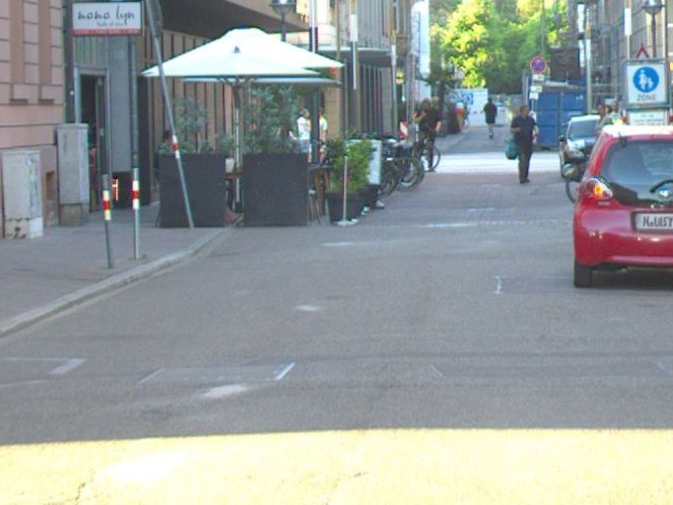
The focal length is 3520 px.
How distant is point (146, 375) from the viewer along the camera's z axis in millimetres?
21906

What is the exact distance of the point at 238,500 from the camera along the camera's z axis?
14.6 metres

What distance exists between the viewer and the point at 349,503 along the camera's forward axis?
14.2 meters

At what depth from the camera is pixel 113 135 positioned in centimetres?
4931

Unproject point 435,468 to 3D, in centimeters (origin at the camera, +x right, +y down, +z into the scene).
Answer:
(44, 95, 1557)

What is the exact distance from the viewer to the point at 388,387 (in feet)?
66.6

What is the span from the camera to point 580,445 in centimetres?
1656

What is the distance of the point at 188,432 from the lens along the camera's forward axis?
1781 centimetres

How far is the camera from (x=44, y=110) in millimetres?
45046

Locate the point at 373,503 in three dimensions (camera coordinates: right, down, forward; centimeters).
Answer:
(15, 101, 1425)

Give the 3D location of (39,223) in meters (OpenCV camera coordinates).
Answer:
(-3.67, -0.36, 43.90)

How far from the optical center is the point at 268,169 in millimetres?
48264

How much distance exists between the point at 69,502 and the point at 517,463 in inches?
85.1
